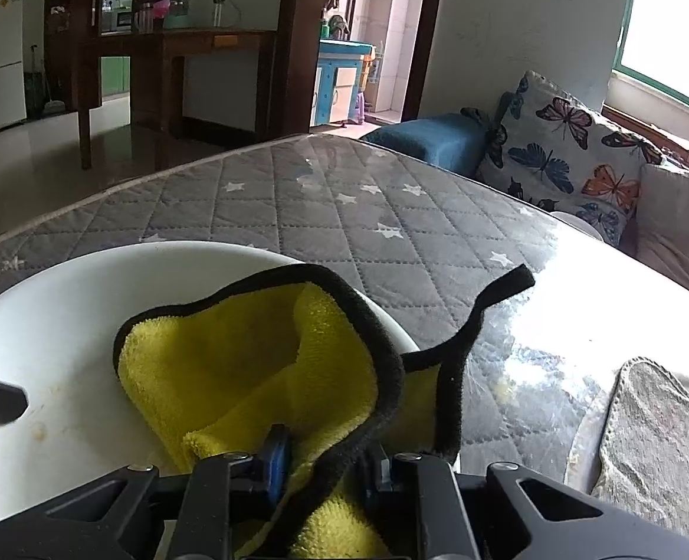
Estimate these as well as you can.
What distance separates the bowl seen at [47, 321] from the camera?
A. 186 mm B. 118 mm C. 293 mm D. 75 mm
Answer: A
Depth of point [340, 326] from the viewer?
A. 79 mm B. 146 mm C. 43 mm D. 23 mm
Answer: B
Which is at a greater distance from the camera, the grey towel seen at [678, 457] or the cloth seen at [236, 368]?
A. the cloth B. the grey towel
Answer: B
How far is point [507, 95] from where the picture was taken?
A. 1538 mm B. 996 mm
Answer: A
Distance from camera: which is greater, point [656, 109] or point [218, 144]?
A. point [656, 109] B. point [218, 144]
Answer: B
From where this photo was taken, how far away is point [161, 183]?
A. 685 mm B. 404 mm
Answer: B
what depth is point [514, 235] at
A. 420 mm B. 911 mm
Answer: A
